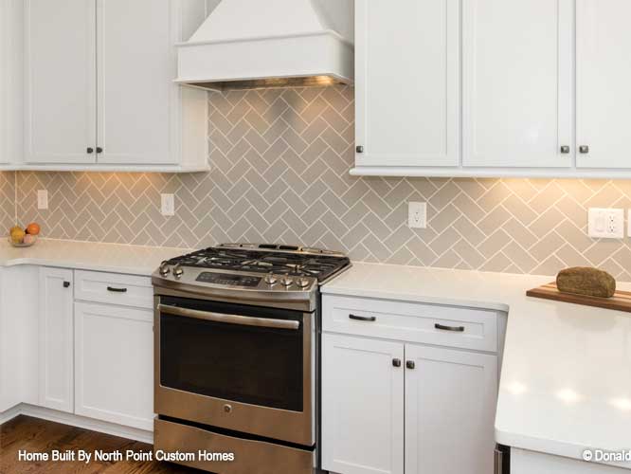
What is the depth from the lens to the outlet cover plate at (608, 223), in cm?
236.5
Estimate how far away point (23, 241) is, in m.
3.211
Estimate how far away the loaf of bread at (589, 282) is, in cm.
203.5
